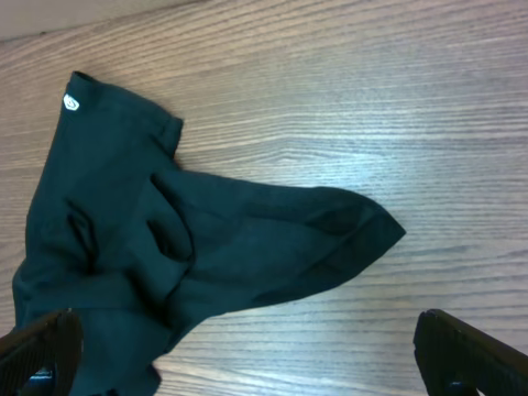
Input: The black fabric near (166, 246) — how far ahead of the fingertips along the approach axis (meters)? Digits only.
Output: 0.224
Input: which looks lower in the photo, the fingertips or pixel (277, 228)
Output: the fingertips
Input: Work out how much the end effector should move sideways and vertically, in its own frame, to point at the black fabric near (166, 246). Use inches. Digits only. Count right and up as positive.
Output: -3.2, -4.6
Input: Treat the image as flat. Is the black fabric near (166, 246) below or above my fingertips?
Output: above
